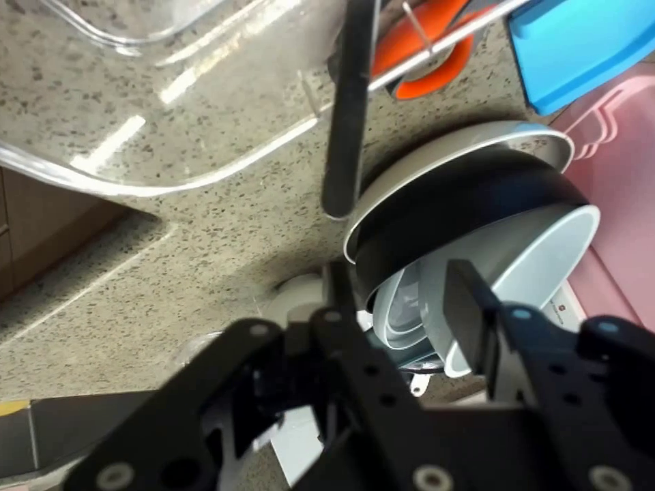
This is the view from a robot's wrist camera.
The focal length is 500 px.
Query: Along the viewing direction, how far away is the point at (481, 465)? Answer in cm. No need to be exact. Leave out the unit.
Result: 8
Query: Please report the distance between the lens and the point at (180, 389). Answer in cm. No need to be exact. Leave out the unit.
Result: 10
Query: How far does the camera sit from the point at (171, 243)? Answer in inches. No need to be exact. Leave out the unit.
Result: 13
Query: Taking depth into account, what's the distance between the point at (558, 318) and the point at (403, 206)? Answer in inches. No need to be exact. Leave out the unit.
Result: 7
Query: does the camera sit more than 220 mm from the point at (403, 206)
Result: Yep
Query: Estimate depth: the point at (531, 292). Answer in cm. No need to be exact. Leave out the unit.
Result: 40
